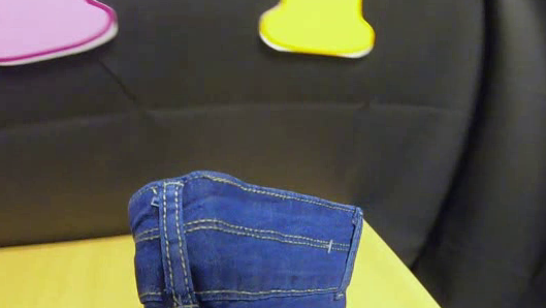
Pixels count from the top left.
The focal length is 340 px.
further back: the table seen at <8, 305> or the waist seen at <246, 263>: the table
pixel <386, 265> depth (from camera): 43.4 cm
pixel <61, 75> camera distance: 30.5 cm
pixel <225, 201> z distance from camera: 14.3 cm
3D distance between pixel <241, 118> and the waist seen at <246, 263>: 30.2 cm
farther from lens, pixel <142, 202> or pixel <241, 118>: pixel <241, 118>
